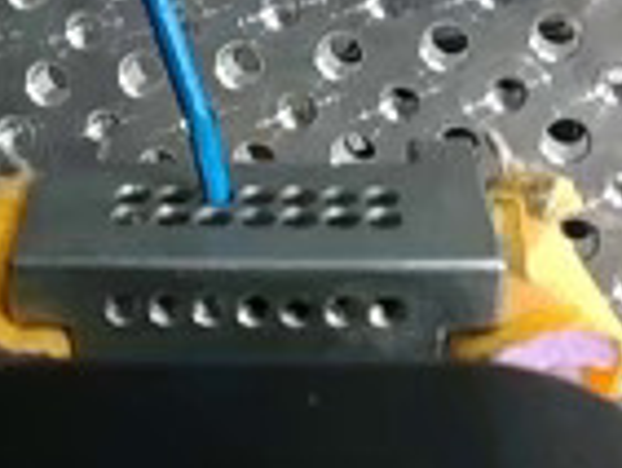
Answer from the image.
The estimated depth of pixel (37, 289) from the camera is 12.1 cm.
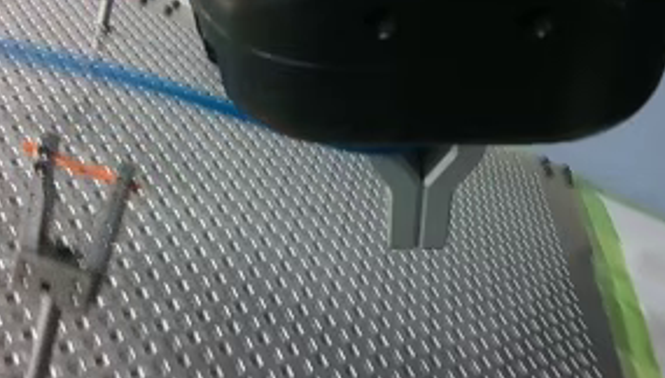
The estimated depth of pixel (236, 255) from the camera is 51.3 cm.
